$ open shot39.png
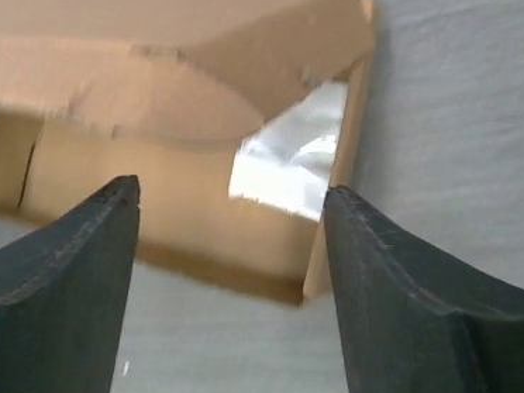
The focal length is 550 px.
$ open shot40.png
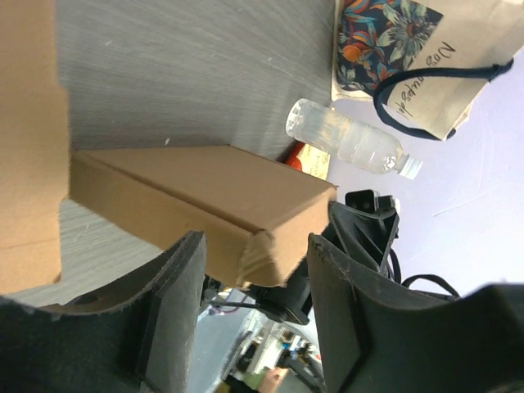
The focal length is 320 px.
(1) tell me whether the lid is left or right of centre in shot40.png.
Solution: Right.
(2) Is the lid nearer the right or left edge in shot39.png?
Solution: Left.
